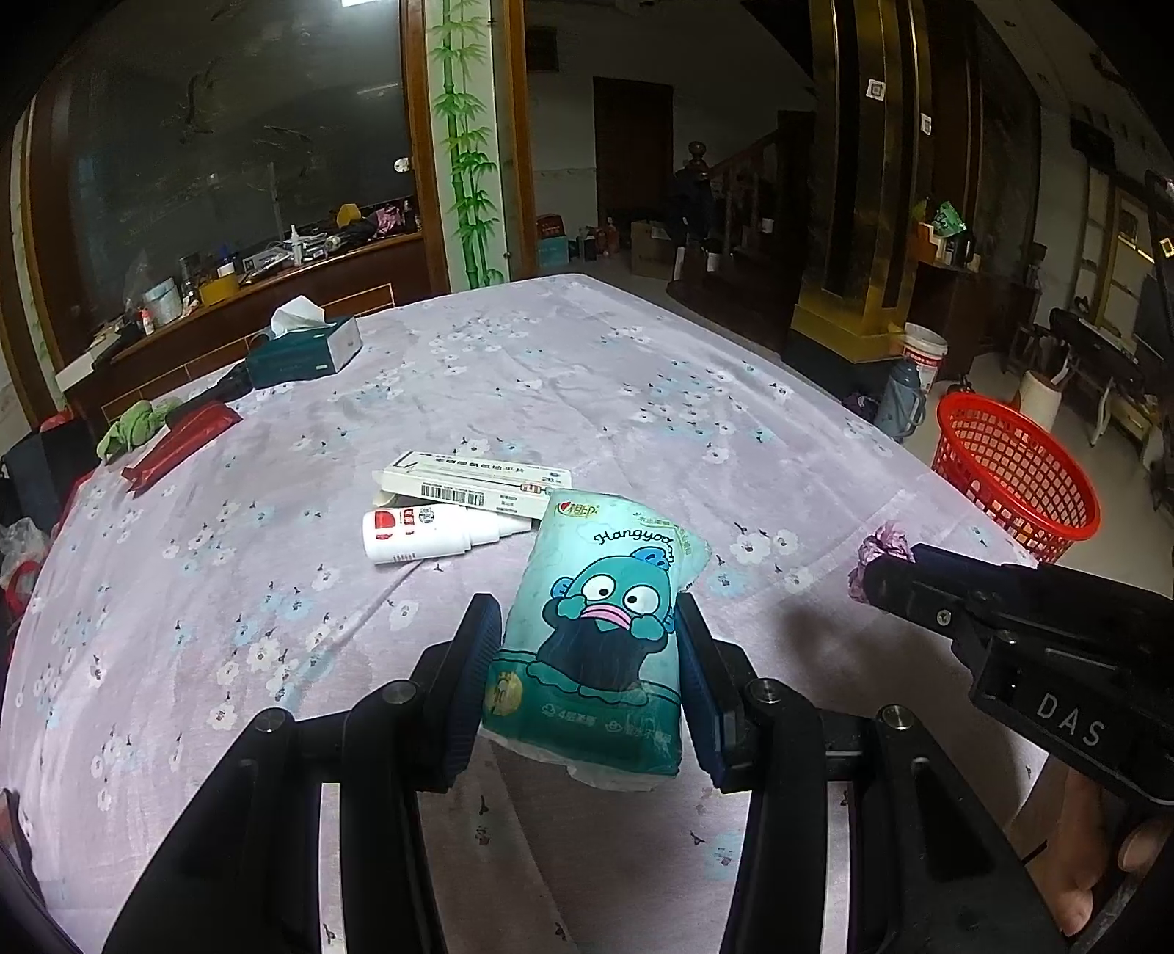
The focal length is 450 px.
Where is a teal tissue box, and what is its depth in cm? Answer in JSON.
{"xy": [315, 352], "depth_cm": 44.5}
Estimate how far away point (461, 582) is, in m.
0.232
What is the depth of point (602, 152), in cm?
365.9
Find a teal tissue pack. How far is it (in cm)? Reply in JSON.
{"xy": [585, 677], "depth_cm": 8.8}
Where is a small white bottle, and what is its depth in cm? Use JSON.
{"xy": [422, 531], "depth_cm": 22.6}
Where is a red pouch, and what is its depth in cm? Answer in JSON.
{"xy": [213, 419], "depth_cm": 38.8}
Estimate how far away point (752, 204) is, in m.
2.644
